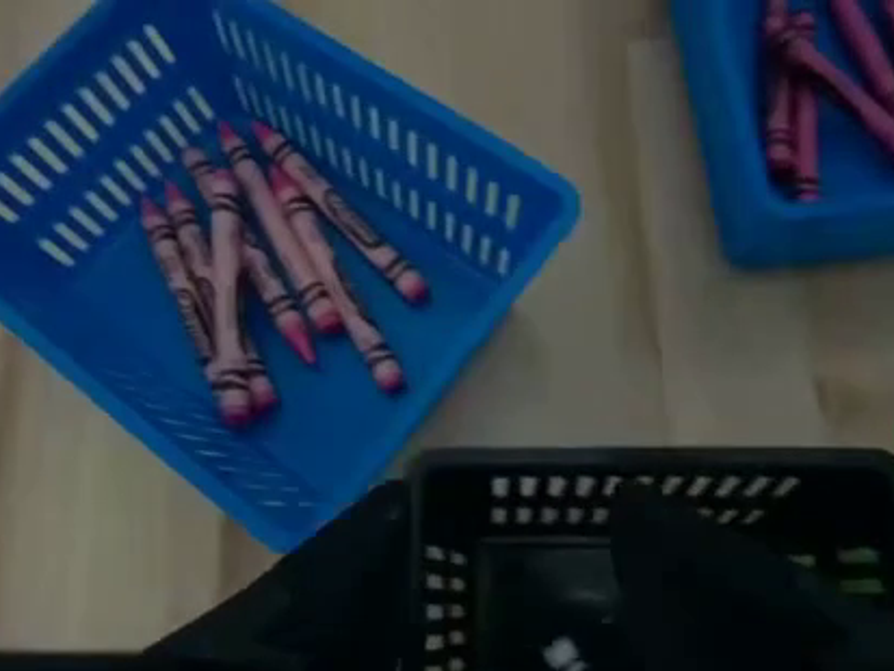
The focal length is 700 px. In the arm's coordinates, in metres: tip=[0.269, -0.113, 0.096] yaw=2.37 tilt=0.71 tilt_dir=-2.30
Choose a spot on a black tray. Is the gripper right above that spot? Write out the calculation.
Black tray: at (542, 581)
Where the gripper would land: (510, 583)
Gap right in the image ≈ 0.009 m
Gap up in the image ≈ 0.001 m
Image right, in the arm's axes = (cos(yaw), sin(yaw)) = (cos(2.37), sin(2.37)) = (-0.717, 0.697)
Image up, in the arm's axes = (-sin(yaw), cos(yaw)) = (-0.697, -0.717)
Move = gap right × image right + gap up × image up = 0.009 × (-0.717, 0.697) + 0.001 × (-0.697, -0.717) = (-0.007, 0.006) m
New position = tip + move = (0.269, -0.113) + (-0.007, 0.006) = (0.262, -0.107) m
Length of the move = √((-0.007)² + 0.006²) = 0.009 m
Lined up (within 0.02 m)? 0.009 < 0.02, so yes
